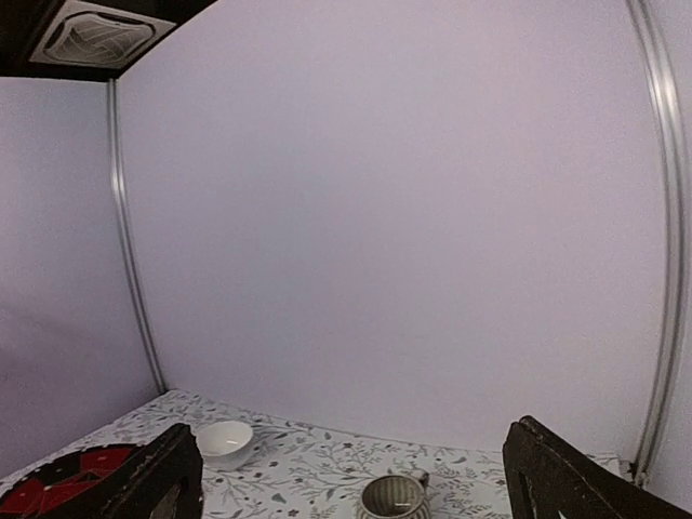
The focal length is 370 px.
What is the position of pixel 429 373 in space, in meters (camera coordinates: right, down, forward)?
(0.136, 0.193, 0.584)

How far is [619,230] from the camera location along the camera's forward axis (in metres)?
0.41

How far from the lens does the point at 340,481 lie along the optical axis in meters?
0.54

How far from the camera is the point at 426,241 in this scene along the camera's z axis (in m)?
0.55

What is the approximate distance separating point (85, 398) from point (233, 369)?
0.45m

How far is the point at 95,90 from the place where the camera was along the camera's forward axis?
813mm

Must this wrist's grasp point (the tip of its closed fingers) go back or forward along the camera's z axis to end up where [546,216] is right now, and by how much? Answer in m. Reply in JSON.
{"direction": "forward", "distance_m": 0.364}

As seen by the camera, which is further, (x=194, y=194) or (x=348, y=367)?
(x=194, y=194)

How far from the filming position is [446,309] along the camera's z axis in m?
0.55

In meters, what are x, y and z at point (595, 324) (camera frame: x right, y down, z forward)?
(0.357, 0.097, 0.445)

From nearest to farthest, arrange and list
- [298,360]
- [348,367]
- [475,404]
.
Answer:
[475,404]
[348,367]
[298,360]

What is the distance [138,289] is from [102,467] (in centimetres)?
51.7

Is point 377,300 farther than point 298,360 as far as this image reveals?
No

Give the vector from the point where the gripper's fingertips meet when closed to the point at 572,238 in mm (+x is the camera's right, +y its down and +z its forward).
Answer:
(308, -79, 351)

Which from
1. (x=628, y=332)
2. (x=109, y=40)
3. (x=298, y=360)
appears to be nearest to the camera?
(x=628, y=332)

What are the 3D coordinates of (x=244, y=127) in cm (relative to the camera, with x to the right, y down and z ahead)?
(-19.9, -25.2, 66.6)

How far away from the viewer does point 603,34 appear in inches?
14.11

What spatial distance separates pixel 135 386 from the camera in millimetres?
909

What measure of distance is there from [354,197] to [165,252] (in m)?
0.55

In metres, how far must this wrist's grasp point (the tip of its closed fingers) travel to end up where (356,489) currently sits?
0.54

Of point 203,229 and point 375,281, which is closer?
point 375,281

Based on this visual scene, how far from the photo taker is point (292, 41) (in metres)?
0.58

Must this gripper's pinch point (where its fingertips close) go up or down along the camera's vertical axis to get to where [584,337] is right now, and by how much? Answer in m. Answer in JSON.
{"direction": "down", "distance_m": 0.065}

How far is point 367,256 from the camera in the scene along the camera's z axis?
1.961 ft

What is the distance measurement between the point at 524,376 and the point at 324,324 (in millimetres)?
358

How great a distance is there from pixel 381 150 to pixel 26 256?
0.85m

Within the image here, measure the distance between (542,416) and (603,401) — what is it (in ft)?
0.34
